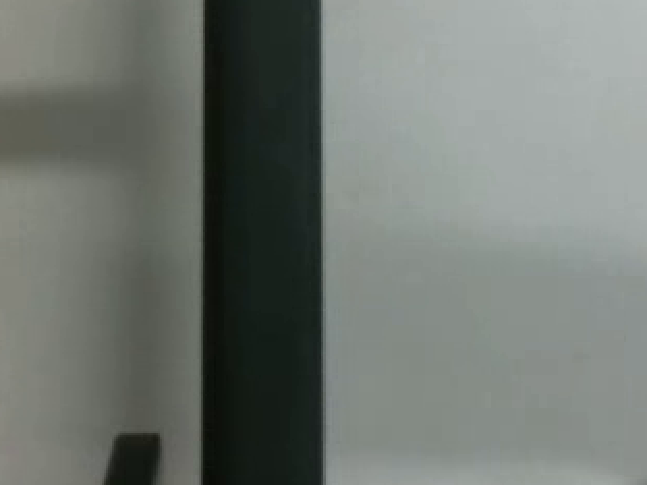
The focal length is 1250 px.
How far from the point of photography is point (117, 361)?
0.746ft

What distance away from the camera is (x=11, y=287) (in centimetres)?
22.8

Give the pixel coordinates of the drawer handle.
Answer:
(262,162)

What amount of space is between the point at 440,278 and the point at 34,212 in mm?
76

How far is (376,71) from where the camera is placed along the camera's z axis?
0.763ft

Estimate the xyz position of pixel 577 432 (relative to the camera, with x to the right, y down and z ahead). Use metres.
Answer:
(0.045, 0.034, 0.228)

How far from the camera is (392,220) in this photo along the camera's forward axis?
230 millimetres

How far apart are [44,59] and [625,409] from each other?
12.3 cm

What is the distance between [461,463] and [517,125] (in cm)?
6.2

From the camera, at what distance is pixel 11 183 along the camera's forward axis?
0.23 metres

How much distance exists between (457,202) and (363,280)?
2.2 centimetres

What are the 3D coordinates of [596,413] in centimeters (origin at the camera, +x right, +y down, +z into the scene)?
(4.8, 3.0, 22.8)

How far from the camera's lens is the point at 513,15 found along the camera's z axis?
0.766 feet

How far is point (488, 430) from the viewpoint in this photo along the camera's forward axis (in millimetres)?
227

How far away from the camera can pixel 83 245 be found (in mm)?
229
